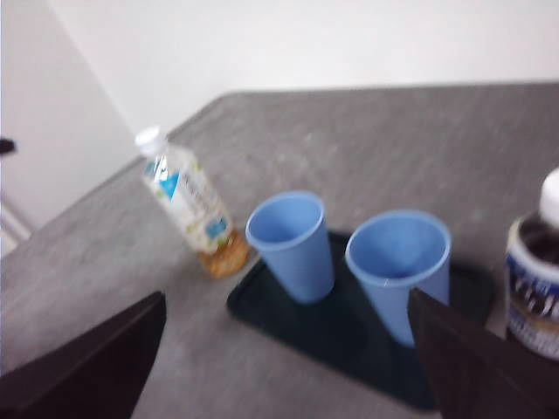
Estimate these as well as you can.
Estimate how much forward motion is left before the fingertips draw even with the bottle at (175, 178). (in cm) 31.6cm along the approach axis.
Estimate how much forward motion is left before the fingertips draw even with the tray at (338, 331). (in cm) 22.5cm along the approach axis.
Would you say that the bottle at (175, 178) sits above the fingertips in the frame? Yes.
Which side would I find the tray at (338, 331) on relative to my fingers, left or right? Right, judging by the image.
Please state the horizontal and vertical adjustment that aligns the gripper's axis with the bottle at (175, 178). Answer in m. It's 0.123m left and 0.055m down in the gripper's frame.
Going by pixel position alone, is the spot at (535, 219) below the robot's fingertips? No.
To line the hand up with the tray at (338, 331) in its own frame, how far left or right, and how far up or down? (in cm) Aligning the claw with the tray at (338, 331) in the tool frame takes 5.2cm right and 19.0cm down.
